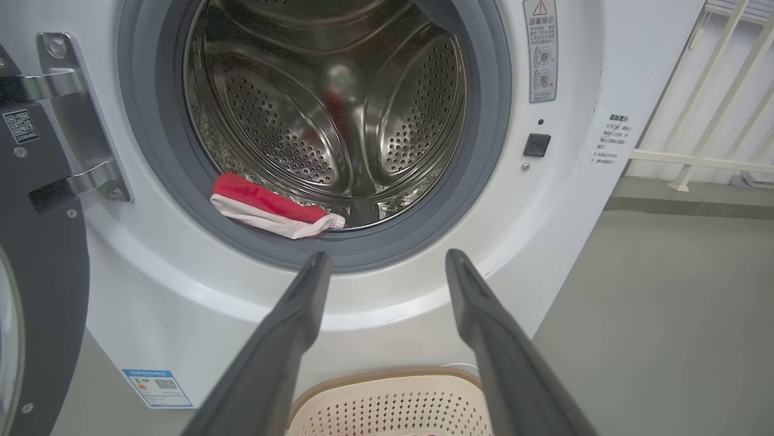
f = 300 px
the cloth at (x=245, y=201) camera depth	331 millimetres
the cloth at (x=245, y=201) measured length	133 millimetres
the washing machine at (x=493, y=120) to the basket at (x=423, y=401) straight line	414 millimetres
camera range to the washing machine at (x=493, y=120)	274 millimetres
